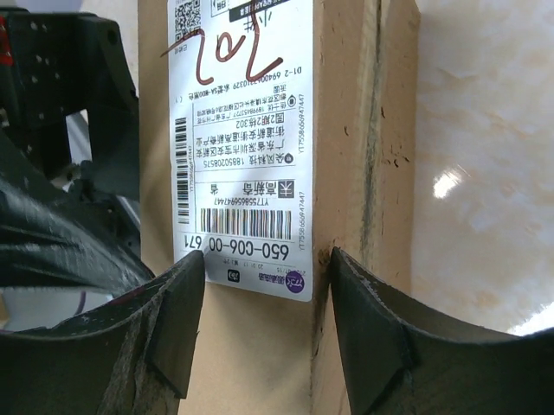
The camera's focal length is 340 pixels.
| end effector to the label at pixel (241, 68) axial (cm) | 4.9 |
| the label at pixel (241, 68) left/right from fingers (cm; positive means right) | -1.0 |
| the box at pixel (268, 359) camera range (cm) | 13.2 |
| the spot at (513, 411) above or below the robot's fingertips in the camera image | below |
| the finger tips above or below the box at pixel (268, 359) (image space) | above |
